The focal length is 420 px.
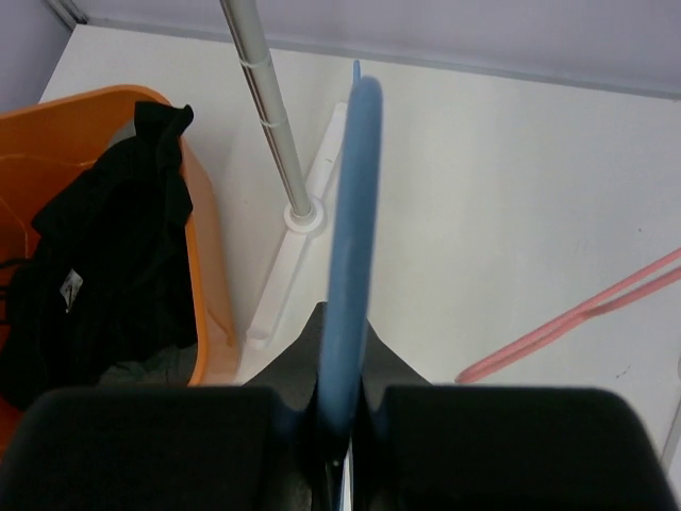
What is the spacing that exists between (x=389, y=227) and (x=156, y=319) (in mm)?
314

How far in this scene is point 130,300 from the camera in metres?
0.449

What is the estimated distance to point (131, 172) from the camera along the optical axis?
1.341ft

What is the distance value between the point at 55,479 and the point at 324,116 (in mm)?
651

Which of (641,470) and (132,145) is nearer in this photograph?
(641,470)

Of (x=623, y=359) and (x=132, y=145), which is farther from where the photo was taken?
(x=623, y=359)

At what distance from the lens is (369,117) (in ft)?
0.258

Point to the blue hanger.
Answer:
(351,214)

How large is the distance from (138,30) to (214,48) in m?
0.149

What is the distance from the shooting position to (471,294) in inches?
21.33

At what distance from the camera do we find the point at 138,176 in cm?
40.9

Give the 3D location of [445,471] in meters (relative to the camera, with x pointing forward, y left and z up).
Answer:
(0.031, -0.007, -0.016)

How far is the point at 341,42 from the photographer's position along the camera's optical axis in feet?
2.188

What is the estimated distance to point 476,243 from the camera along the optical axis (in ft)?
1.840

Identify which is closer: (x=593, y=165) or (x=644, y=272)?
(x=644, y=272)

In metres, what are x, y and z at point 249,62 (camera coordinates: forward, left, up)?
(0.275, 0.063, 0.131)

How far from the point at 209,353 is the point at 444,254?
326mm

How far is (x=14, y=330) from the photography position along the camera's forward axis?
0.451 m
